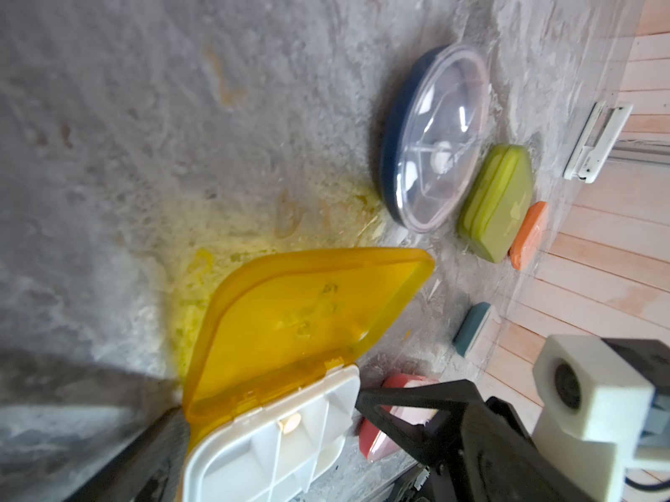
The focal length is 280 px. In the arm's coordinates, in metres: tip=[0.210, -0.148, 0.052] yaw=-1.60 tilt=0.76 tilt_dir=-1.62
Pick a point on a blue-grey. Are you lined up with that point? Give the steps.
Blue-grey: at (471, 328)
Going straight down, the gripper lands at: (267, 355)
Offset right in the picture ≈ 0.248 m
Offset up in the picture ≈ -0.127 m, ignoring height (the point only appears above the landing spot because of the viewpoint)
Picture right, in the arm's axes = (cos(yaw), sin(yaw)) = (cos(-1.60), sin(-1.60)) = (-0.029, -1.000)
Picture up, in the arm's axes = (-sin(yaw), cos(yaw)) = (1.000, -0.029)
Move = offset right × picture right + offset up × picture up = 0.248 × (-0.029, -1.000) + (-0.127) × (1.000, -0.029) = (-0.134, -0.244) m
Goal = tip + move = (0.210, -0.148) + (-0.134, -0.244) = (0.076, -0.392) m
Length of the move = √((-0.134)² + (-0.244)²) = 0.278 m
Lined up (within 0.02 m)? 0.278 ≥ 0.02, so no
